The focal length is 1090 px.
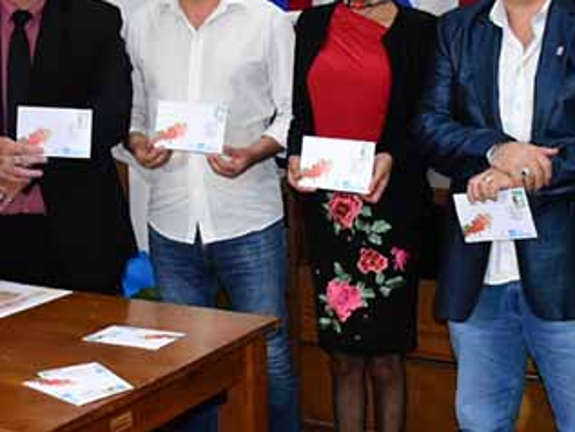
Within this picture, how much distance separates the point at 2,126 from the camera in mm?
2770

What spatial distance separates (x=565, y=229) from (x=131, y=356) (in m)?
1.01

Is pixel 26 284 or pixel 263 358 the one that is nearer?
pixel 263 358

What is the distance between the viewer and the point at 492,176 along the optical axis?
7.80 feet

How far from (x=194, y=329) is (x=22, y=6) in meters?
1.05

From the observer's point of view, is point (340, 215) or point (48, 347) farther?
point (340, 215)

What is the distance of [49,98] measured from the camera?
2.76 meters

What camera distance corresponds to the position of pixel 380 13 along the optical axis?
267 cm

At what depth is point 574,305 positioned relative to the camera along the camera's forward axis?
2448mm

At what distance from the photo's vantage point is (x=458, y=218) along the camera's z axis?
252 cm

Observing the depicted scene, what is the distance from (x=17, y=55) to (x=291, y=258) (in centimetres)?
109

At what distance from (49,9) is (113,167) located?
0.43 m

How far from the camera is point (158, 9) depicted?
9.67 ft

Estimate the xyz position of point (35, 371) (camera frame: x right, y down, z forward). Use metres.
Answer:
(-0.46, 0.28, 2.03)

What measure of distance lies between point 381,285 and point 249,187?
17.8 inches

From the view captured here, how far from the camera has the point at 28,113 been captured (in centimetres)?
263

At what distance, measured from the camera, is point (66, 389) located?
1.93 metres

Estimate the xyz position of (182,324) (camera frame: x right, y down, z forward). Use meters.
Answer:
(-0.22, 0.23, 2.32)

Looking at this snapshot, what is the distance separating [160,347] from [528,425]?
1.38m

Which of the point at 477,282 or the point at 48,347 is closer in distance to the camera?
the point at 48,347

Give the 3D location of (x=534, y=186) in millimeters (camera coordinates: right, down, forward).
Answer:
(538, -65, 2345)
